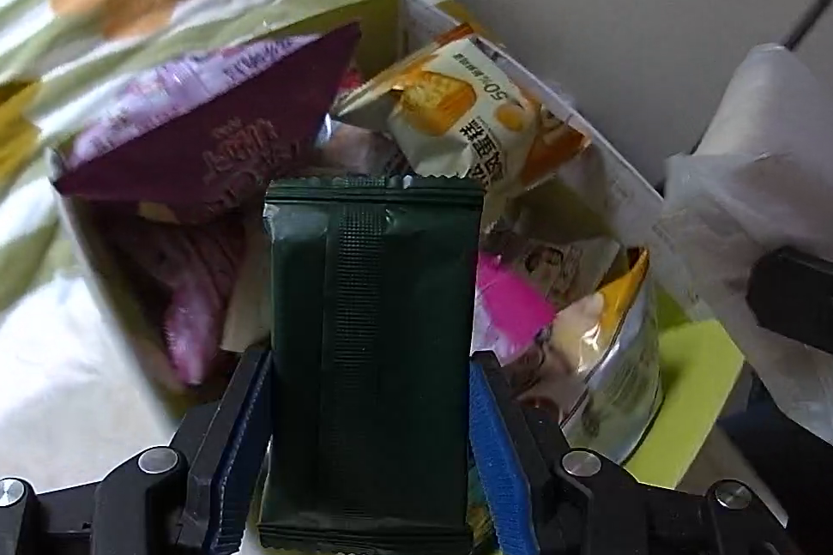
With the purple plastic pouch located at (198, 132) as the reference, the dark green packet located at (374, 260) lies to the right in the picture.
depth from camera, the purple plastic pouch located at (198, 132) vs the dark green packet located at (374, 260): farther
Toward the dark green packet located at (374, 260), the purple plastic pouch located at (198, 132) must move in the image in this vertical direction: down.
